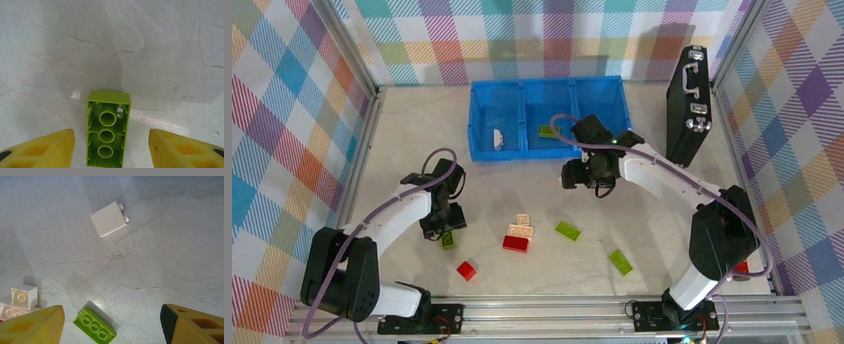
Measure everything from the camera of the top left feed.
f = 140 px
please estimate depth for the upturned green brick at (107, 135) 11.5 cm
Lateral offset, tool tip to the upturned green brick at (107, 135)? left 0.3 cm
